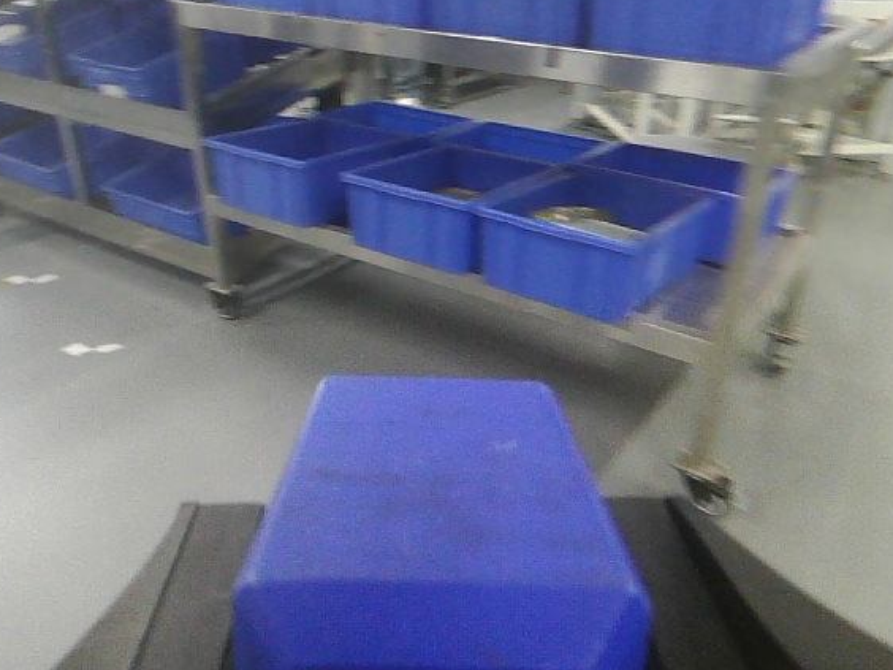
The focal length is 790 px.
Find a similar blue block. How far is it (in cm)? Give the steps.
Location: (440, 591)
Endpoints: (246, 561), (630, 561)
Size in pixels = 630 - 246 = 384 px
Real size ≈ 4.1 cm
Distance = focal length * real size / size in pixels = 790 * 4.1 / 384 = 8.4 cm
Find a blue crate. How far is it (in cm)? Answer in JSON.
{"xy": [521, 13], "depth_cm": 133.0}
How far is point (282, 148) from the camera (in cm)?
209.0
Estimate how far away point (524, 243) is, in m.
1.461
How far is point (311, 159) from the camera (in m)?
1.965
